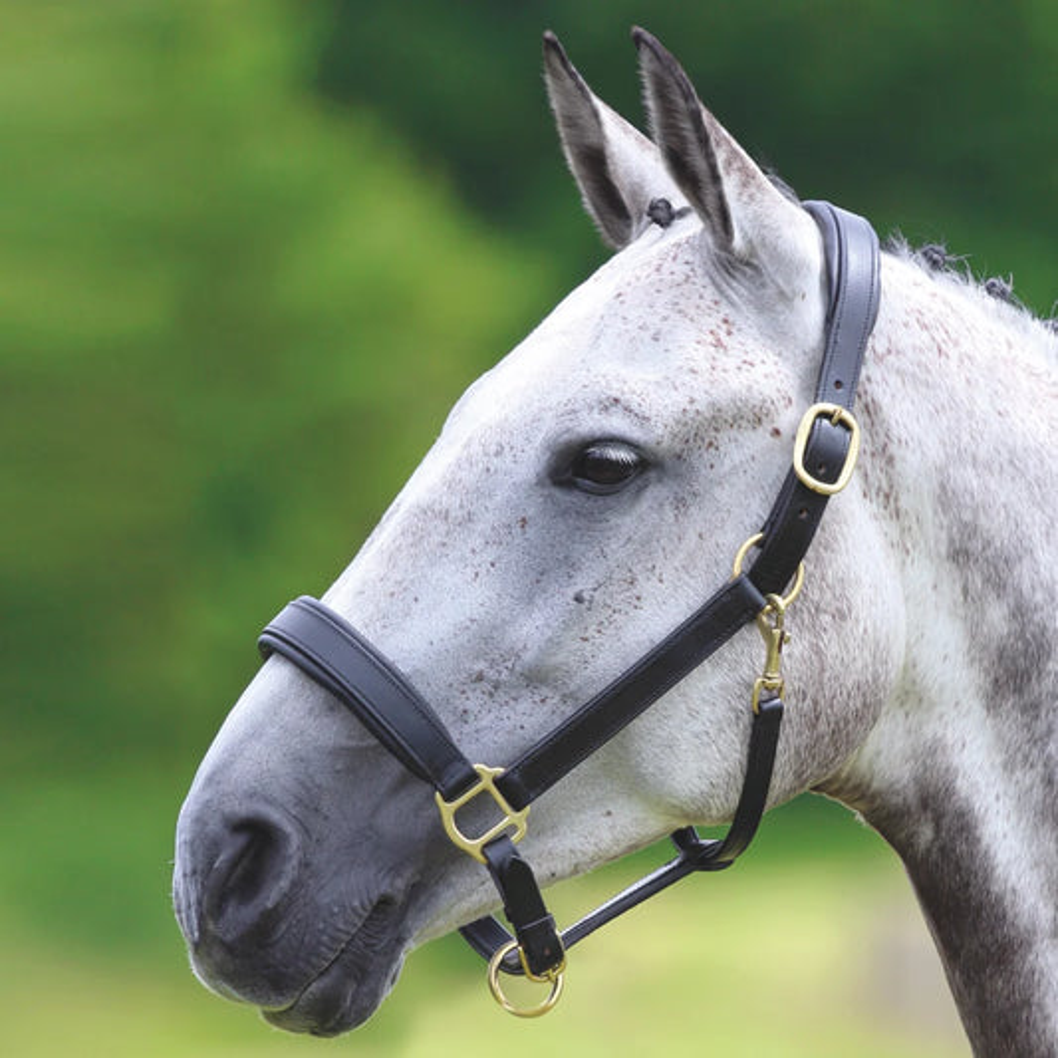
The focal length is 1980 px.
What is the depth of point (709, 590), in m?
1.206
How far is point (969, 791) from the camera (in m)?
1.261
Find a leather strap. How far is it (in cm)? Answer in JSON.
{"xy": [828, 390], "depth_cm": 122.5}
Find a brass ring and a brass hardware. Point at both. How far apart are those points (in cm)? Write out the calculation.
Brass ring: at (743, 558), depth: about 120.8 cm
Brass hardware: at (773, 650), depth: about 120.3 cm
Difference in the image plane: about 5.8 cm
Depth difference = 120.8 - 120.3 = 0.5 cm
Straight-line distance = sqrt(difference in the image plane^2 + depth difference^2) = sqrt(5.8^2 + 0.5^2) = 5.8 cm
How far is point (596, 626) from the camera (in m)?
1.195
